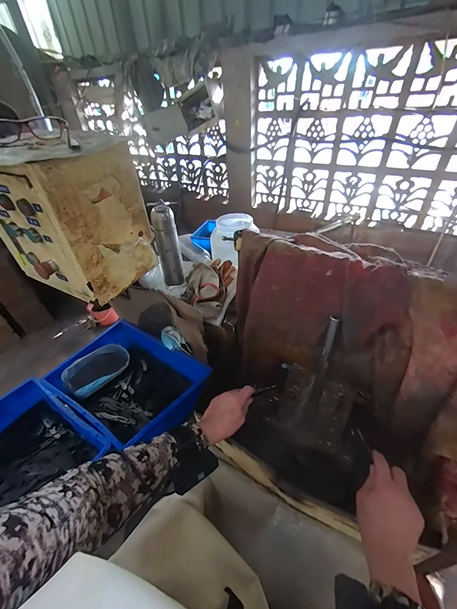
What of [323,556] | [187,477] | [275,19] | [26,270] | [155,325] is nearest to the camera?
[187,477]

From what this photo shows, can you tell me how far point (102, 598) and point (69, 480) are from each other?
0.133m

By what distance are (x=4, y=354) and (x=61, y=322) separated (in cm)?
41.2

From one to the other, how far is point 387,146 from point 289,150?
732 mm

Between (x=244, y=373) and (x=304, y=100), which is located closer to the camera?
(x=244, y=373)

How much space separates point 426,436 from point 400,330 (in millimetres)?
204

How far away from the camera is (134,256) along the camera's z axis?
0.625 meters

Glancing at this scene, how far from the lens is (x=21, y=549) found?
0.226 m

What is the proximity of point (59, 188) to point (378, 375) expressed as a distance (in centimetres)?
66.4

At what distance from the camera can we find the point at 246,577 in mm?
461

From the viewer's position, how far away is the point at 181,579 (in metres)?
0.450

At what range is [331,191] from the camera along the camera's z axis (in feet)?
7.505

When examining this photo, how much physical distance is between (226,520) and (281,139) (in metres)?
2.522

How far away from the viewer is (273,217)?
2639 millimetres

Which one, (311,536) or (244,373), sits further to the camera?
(244,373)

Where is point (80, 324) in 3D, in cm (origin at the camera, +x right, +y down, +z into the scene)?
(-114.4, 15.7, 205.6)

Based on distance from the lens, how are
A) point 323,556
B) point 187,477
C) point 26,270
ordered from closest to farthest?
point 187,477, point 323,556, point 26,270

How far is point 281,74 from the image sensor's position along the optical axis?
203.5 centimetres

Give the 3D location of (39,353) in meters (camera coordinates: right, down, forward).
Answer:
(-1.334, 0.343, 1.881)

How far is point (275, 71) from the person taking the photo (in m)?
2.063

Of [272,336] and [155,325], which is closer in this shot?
[272,336]

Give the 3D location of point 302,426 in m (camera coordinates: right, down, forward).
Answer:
(0.180, 0.294, 0.644)

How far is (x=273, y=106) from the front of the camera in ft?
7.190
